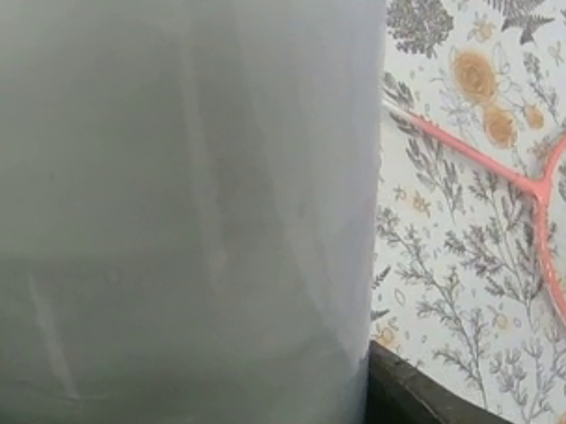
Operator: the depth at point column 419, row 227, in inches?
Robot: approximately 19.3in
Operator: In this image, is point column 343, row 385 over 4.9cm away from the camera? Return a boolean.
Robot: true
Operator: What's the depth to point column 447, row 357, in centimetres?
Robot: approximately 47.1cm
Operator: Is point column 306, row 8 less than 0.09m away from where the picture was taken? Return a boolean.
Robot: true
